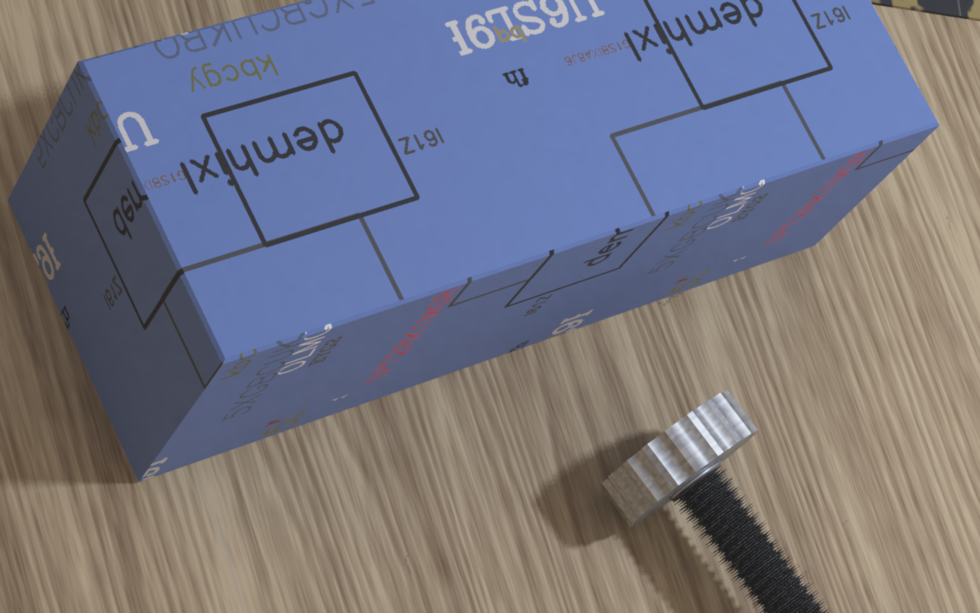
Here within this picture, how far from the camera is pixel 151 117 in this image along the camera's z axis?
2.122ft

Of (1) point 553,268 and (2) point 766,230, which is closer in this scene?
(1) point 553,268

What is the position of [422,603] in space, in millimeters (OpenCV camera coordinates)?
(-16, 69, 699)

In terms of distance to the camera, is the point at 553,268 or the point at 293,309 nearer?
the point at 293,309

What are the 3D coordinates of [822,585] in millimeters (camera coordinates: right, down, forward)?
(82, 69, 742)

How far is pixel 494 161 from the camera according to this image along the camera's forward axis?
26.56 inches

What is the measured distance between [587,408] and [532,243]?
8.1 centimetres

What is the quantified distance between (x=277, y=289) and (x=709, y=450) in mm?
120

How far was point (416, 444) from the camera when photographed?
717 mm

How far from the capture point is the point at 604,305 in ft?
2.418

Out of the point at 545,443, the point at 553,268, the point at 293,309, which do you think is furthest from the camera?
the point at 545,443

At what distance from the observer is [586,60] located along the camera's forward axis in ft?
2.283

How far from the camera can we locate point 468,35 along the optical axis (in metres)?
0.687

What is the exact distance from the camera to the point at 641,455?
2.307 ft

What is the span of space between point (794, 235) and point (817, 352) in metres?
0.032

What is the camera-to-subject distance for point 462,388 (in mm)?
728
